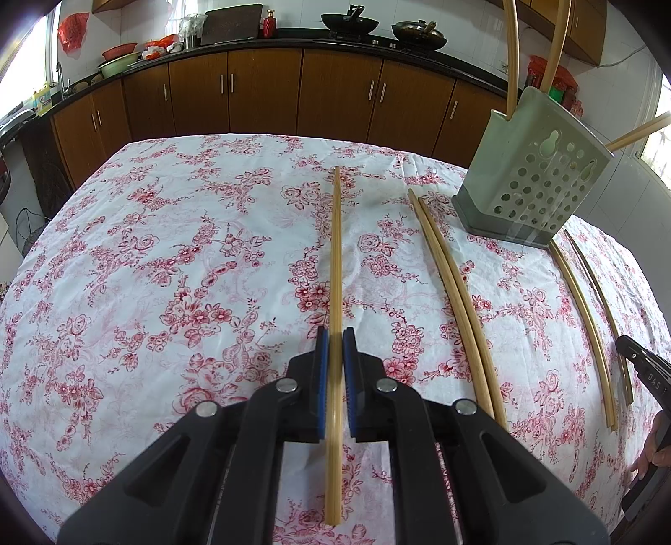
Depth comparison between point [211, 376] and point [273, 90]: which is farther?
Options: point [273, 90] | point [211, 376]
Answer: point [273, 90]
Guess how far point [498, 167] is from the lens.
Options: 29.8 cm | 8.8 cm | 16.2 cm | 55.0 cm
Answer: 16.2 cm
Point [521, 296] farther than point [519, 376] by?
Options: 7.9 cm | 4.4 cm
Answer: 4.4 cm
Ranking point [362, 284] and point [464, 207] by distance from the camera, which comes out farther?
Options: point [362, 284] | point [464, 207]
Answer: point [464, 207]
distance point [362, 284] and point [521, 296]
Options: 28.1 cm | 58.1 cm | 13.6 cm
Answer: 13.6 cm
